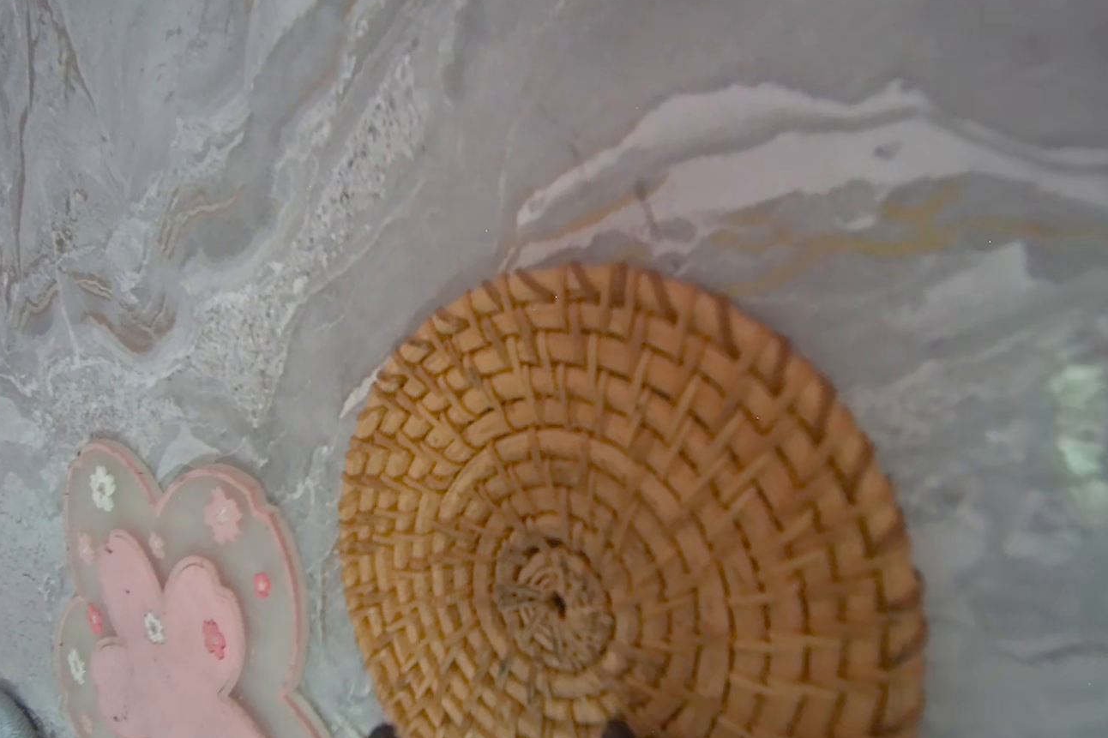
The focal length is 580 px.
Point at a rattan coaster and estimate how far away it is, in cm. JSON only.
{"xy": [624, 537], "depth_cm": 9.7}
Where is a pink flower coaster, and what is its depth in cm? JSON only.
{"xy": [184, 623], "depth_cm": 17.4}
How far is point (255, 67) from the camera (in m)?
0.134
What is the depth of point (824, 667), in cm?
8.2
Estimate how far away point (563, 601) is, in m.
0.107
